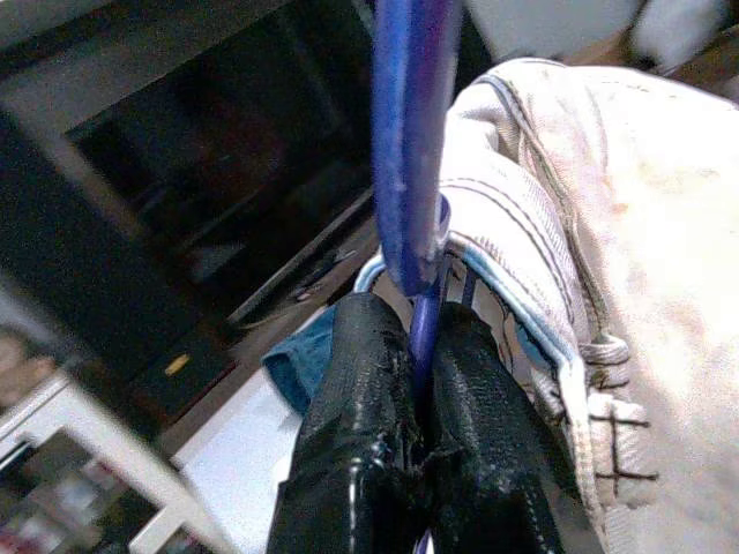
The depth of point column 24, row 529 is 92 centimeters.
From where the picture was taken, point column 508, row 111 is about 17 centimeters away.
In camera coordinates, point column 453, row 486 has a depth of 6 centimeters.
